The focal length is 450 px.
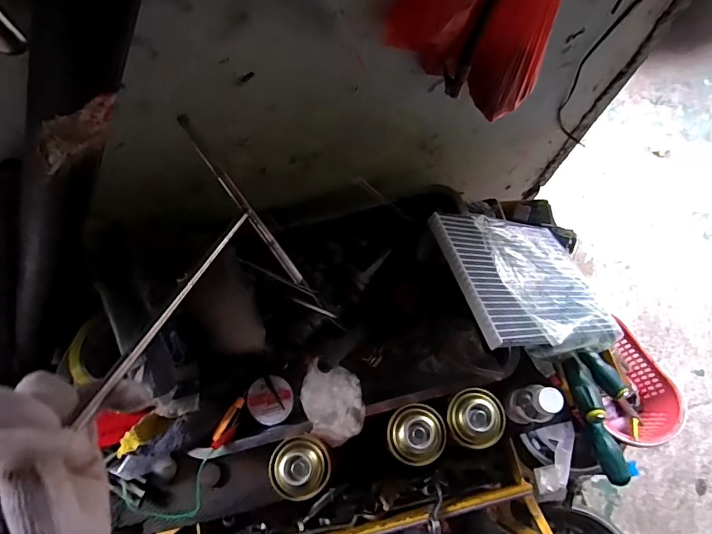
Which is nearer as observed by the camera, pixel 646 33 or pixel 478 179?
pixel 646 33

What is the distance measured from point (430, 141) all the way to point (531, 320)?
0.294 metres

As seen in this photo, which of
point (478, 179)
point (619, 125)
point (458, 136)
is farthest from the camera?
point (619, 125)

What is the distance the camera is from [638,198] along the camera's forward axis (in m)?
1.573

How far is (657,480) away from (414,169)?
1164 mm

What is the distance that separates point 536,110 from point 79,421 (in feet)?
2.199

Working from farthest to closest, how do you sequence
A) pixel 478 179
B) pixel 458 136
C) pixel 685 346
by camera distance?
pixel 685 346 → pixel 478 179 → pixel 458 136

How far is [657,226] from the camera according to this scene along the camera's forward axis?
1.539 metres

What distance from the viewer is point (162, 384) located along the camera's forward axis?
1.603 feet

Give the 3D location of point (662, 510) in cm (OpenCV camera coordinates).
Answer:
(82.8, 65.7, 119.0)

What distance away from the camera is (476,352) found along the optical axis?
58.0 cm

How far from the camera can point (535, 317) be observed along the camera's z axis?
529 mm

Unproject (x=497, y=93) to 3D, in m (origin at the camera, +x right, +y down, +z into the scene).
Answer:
(0.156, -0.192, 0.492)

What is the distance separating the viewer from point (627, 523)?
3.804 ft

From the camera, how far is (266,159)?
22.15 inches

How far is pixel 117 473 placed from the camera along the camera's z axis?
0.530 meters

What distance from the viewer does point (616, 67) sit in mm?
632

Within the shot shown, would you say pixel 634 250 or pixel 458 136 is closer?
pixel 458 136

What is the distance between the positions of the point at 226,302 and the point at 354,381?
189 millimetres

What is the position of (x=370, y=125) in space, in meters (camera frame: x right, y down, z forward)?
(0.018, -0.176, 0.557)

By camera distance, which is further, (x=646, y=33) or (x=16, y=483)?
(x=646, y=33)

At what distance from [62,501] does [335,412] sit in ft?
1.131

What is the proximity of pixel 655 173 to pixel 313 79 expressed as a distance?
5.336ft
